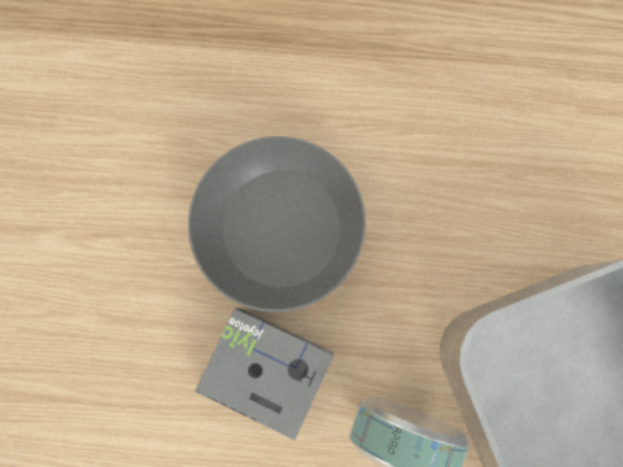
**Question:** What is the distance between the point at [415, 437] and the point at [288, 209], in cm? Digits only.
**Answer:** 21.3

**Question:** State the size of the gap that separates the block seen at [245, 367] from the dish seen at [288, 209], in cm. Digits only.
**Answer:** 0.6

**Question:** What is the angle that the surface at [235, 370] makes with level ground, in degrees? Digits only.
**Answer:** 0

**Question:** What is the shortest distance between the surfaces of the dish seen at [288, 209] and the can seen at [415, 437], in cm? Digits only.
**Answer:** 8.3

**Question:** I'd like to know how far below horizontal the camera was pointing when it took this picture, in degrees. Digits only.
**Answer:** 82

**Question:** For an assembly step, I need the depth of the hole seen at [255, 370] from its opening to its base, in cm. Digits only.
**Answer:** 1.7

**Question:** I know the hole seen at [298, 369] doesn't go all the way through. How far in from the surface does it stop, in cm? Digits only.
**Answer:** 1.0

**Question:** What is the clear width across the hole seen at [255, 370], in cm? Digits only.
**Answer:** 1.2

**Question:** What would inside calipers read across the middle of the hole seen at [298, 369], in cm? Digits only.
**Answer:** 1.7

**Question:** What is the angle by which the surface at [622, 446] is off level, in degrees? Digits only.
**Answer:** 0

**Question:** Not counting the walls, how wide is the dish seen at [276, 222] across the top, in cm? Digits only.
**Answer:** 13.9

